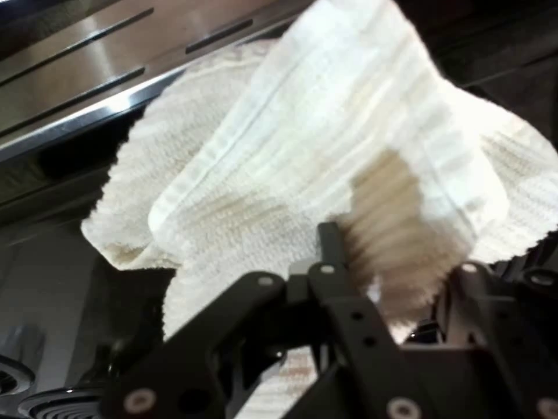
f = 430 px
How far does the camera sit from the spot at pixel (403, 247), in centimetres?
About 14.7 cm
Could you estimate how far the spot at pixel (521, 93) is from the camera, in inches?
About 6.9 in
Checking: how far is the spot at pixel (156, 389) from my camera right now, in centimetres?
About 8.3 cm
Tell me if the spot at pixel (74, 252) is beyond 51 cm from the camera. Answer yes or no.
No
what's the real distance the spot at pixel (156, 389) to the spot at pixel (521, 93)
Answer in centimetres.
About 17.8 cm
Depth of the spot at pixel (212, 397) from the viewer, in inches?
About 3.3 in
